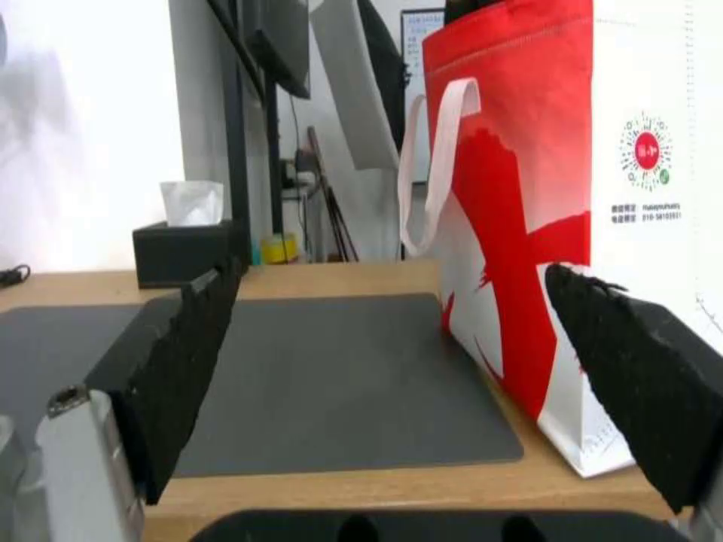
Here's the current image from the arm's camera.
please estimate depth for the point at (386,58)
I need it in cm. 172.6
How far from the camera would you say the point at (544,477) is in cm? 29.4
How far does the point at (679,129) lie from the point of view of this shot in cm? 26.9
Which of the point at (336,335) and the point at (157,114) is at the greater distance from the camera? point at (157,114)
which one is more distant the point at (38,151) or the point at (468,250) point at (38,151)
Measure how far the point at (679,129) and the point at (544,477) are from each other. I need it in cm. 22.4
Q: distance between the point at (336,335) and the point at (386,58) in cm? 146.4
